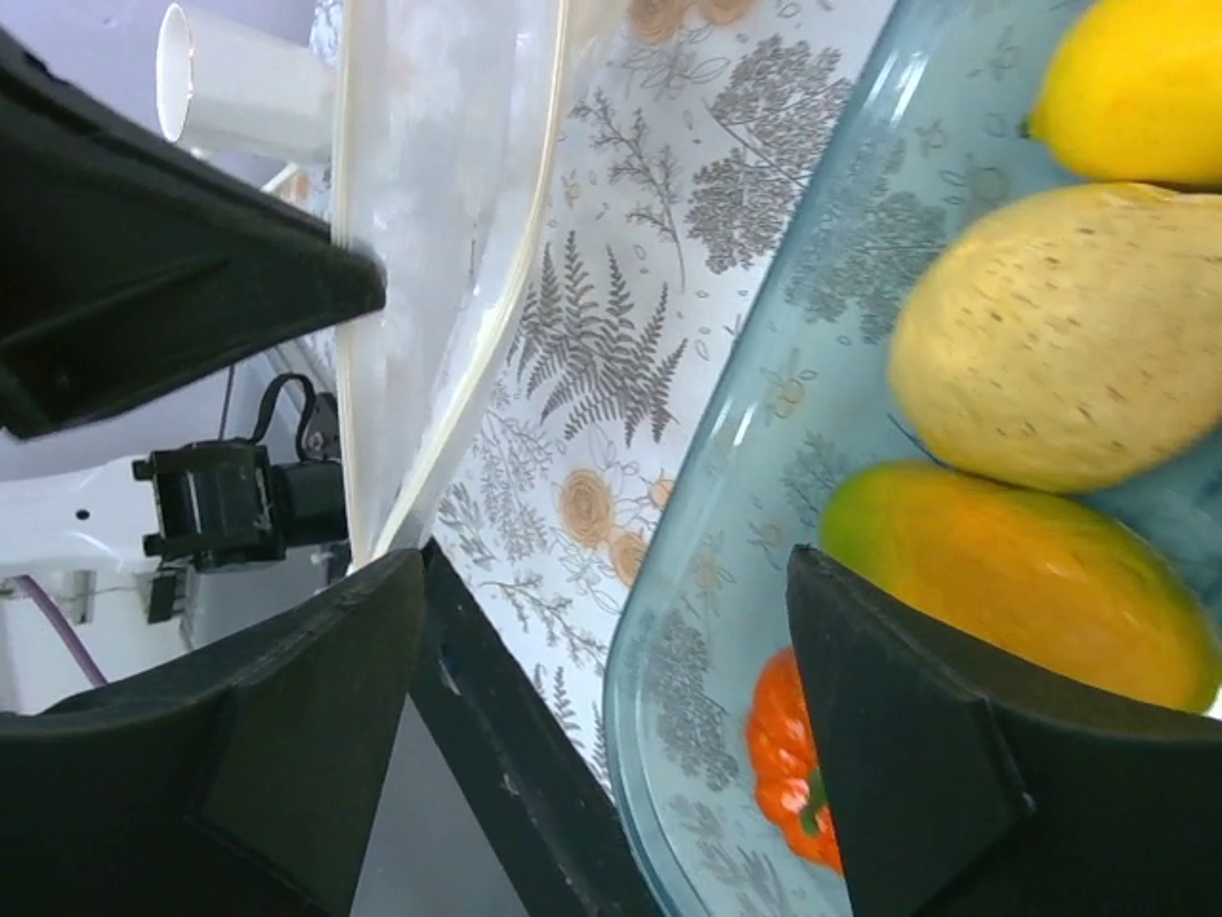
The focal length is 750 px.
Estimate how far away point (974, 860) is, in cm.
7.2
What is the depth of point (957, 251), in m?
0.184
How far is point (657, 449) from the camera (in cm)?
34.6
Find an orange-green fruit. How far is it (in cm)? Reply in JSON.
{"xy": [1020, 568], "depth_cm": 17.2}
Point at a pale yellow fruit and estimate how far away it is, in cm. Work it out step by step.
Pixel: (1054, 367)
Edges: (1054, 191), (1054, 491)
Size in pixels = 491 - 191 = 300 px
Real size ≈ 7.0 cm
Distance from the camera = focal length × real size / size in pixels = 750 × 7.0 / 300 = 17.5 cm
